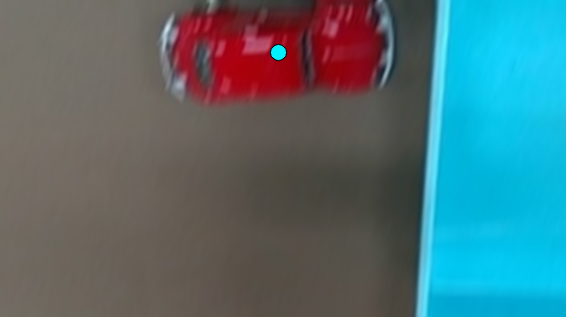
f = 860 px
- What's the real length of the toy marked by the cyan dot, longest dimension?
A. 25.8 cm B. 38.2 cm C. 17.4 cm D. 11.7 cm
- D.
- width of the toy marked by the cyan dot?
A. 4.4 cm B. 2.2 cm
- A.
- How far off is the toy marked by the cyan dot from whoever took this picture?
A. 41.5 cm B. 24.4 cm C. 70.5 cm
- A.
